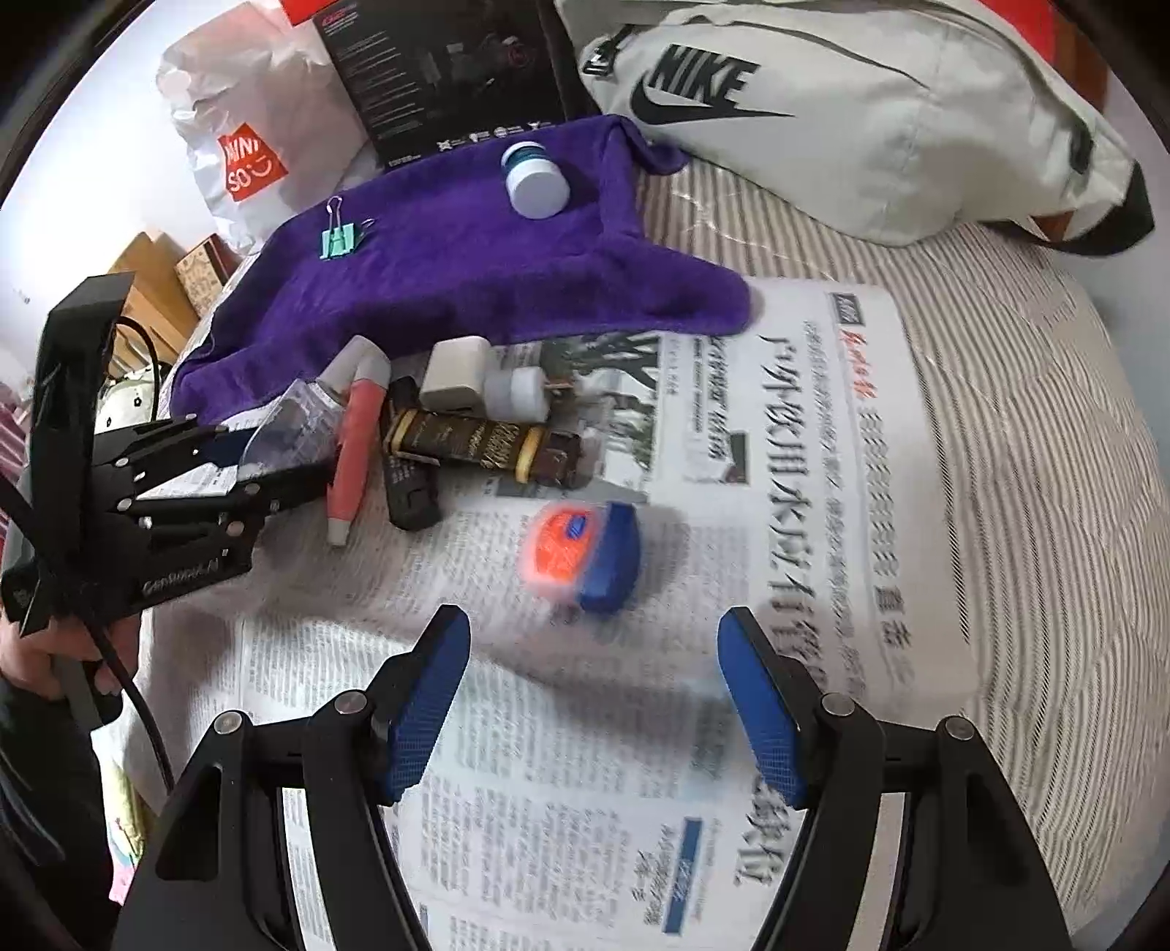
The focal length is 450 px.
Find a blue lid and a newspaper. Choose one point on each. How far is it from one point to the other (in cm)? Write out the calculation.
Blue lid: pixel (611, 573), depth ≈ 13.0 cm
Newspaper: pixel (591, 800), depth ≈ 11.7 cm
Gap across the image ≈ 7.2 cm
Depth gap = 13.0 - 11.7 = 1.3 cm
Distance = √(gap across the image² + depth gap²) = √(7.2² + 1.3²) = 7.3 cm
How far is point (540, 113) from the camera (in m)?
0.301
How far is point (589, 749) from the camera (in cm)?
12.2
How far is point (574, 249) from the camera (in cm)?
22.4
